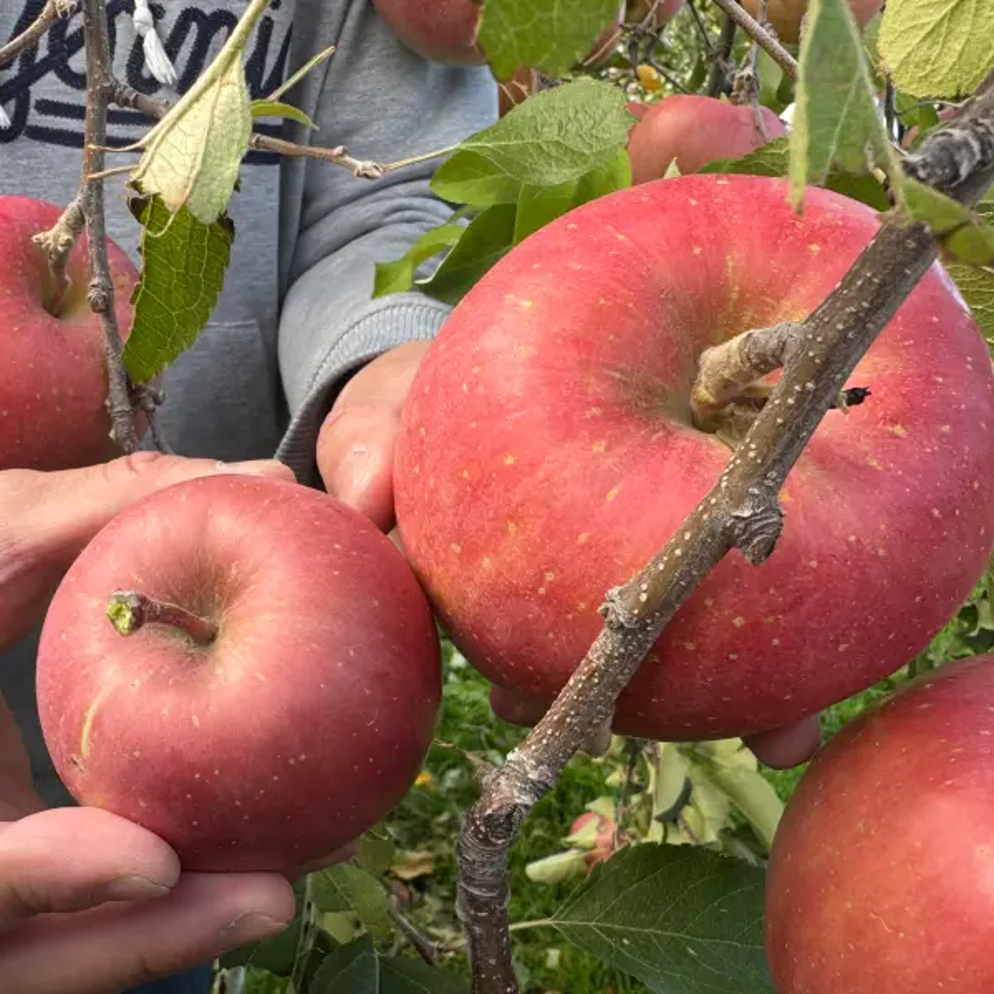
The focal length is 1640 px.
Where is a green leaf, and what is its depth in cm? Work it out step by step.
Location: (557, 133)
Edges: (444, 164), (628, 111)
Apparent span = sqrt((628 - 444)^2 + (164 - 111)^2) = 191 px
Actual span ≈ 4.3 cm
Distance = focal length * actual span / apparent span = 1640 * 4.3 / 191 = 36.9 cm
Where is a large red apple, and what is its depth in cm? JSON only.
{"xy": [628, 459], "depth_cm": 31.4}
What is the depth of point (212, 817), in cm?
33.6
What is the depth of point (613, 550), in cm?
31.0
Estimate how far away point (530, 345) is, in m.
0.32
